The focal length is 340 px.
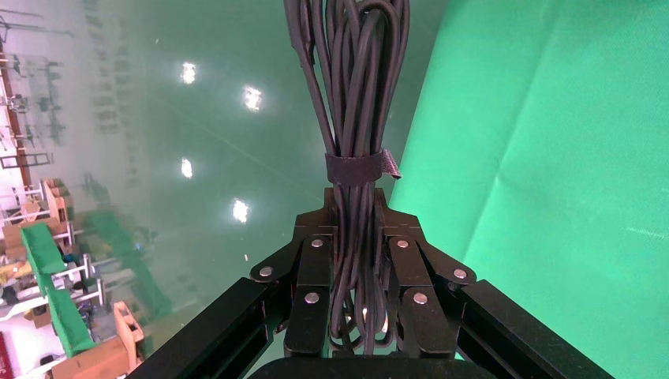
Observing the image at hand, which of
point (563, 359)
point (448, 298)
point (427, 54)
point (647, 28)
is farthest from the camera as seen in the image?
point (427, 54)

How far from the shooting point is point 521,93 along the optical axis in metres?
0.34

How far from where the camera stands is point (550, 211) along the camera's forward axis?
1.143 ft

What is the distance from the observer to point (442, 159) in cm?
40.7

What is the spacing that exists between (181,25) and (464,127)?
0.62 metres

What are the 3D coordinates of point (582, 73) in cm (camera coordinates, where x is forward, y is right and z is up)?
(30.6, 22.3, 10.8)

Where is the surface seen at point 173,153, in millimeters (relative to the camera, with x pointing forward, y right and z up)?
(868, -411, 102)

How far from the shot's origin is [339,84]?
125 mm

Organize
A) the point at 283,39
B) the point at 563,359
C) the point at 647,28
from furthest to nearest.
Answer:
the point at 283,39
the point at 647,28
the point at 563,359

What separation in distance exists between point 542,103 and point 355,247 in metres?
0.29

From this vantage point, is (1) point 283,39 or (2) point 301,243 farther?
(1) point 283,39

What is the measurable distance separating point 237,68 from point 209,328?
60.6 centimetres

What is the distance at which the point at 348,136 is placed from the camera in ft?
0.42

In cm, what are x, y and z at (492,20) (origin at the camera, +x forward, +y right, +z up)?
(34.0, 15.7, 17.3)

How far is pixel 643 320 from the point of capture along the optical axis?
32.1cm

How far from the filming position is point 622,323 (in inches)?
13.06

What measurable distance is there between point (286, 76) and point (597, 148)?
1.363 ft

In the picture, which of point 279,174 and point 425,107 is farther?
point 279,174

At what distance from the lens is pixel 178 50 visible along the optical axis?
729 mm

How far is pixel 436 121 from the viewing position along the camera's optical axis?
0.40 m

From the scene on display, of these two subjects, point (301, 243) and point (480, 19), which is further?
point (480, 19)

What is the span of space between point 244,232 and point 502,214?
521 mm

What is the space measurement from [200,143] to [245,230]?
0.725ft
